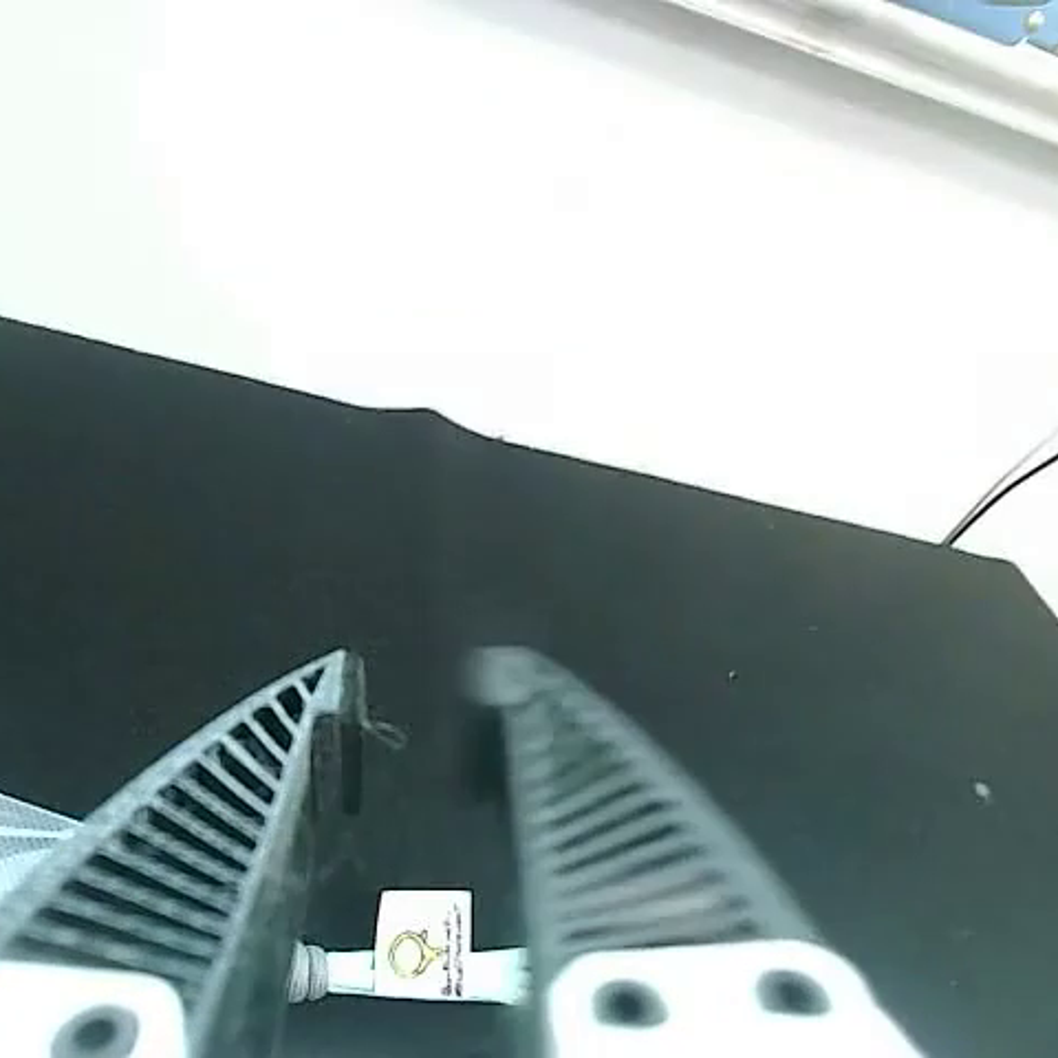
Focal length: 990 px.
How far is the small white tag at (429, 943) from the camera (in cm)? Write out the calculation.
True size ≈ 2.6 cm
Edges: (375, 941), (467, 946)
Size in the image = √((467 − 375)² + (946 − 941)²) = 92 px
Distance from the camera = focal length × true size ÷ size in the image = 990 × 2.6 ÷ 92 = 28.0 cm
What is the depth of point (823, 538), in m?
0.582
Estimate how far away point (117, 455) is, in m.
0.445
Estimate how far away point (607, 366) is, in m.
0.587
